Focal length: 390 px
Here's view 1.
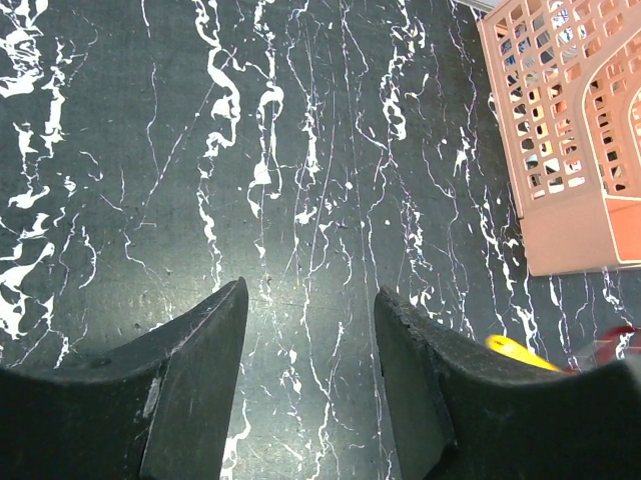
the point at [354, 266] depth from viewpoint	332mm.
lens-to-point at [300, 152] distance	334mm.
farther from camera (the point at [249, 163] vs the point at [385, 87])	The point at [385, 87].
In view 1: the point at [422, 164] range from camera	391mm.
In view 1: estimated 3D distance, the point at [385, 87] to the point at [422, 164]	86mm.
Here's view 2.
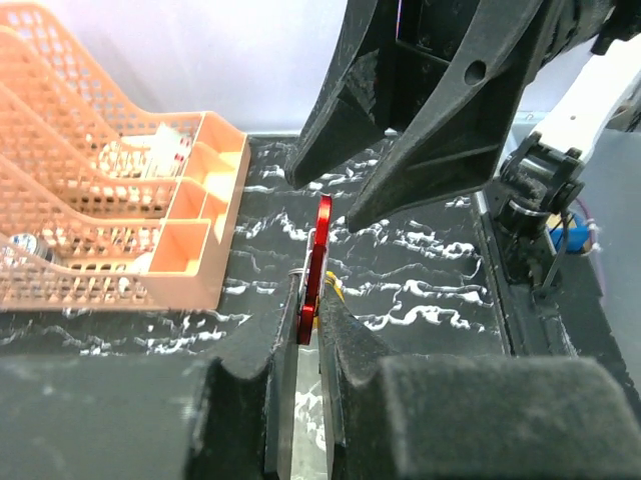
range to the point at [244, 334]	93mm.
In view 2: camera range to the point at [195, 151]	600mm.
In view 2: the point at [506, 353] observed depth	458mm.
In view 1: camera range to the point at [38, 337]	230mm.
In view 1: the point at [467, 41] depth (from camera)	466mm.
